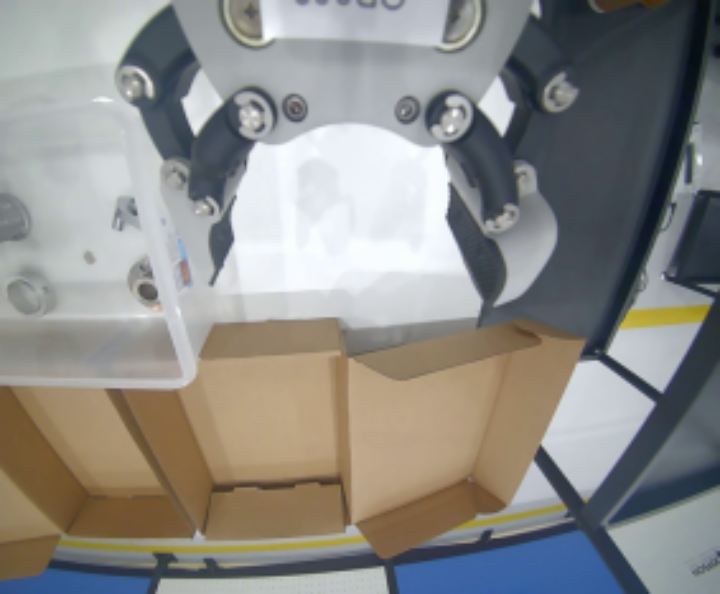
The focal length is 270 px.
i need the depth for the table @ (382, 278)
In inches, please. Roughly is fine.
11

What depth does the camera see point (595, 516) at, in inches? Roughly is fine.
11

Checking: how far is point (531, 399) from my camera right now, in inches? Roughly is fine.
13

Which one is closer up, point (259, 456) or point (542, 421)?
point (542, 421)

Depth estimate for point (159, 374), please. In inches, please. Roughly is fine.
8

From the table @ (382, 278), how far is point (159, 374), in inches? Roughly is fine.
9

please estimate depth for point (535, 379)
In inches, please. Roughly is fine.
12

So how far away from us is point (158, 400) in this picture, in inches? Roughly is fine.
11

